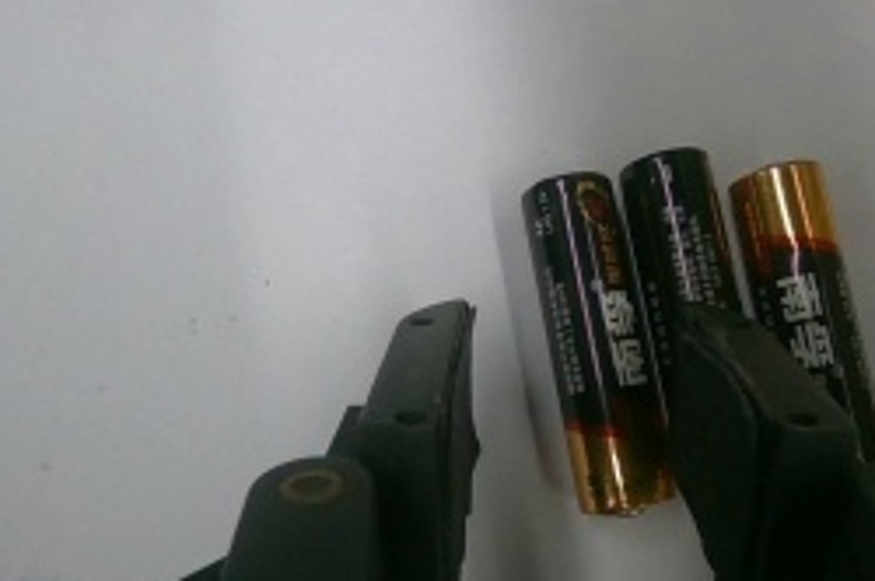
Operator: What's the minimum gripper opening that fits around the black-and-gold AA battery @ (572, 218), in millimeters? Tell me briefly.
Robot: The black-and-gold AA battery @ (572, 218) is roughly 14 mm across.
Operator: In the real world, how long is the black-and-gold AA battery @ (572, 218), in millimeters? Tell me briefly.
Robot: The longest measurement of the black-and-gold AA battery @ (572, 218) is around 50 mm.
Operator: Find the distance between the black-and-gold AA battery @ (572, 218) and the camera. (Unit: millimeters) Tell me briefly.
Robot: In camera coordinates, the black-and-gold AA battery @ (572, 218) has a depth of 112 mm.
